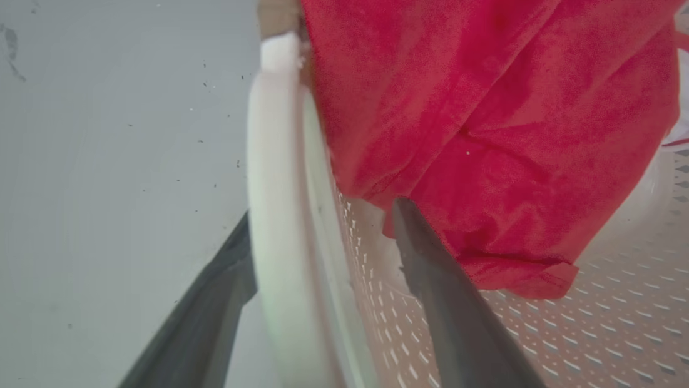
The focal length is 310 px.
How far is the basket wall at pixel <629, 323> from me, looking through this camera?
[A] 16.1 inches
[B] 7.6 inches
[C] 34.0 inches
B
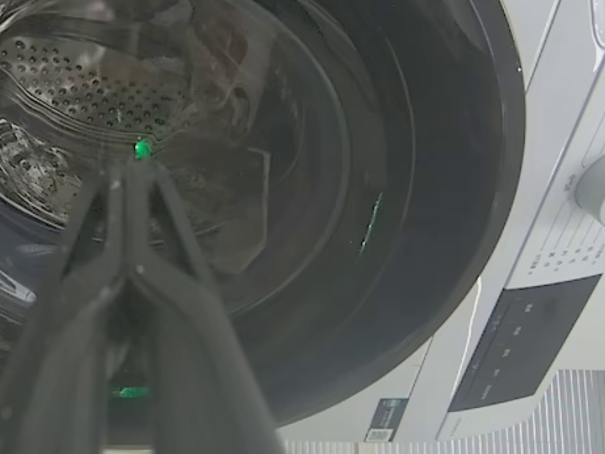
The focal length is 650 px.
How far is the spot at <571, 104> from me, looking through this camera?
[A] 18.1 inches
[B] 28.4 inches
A
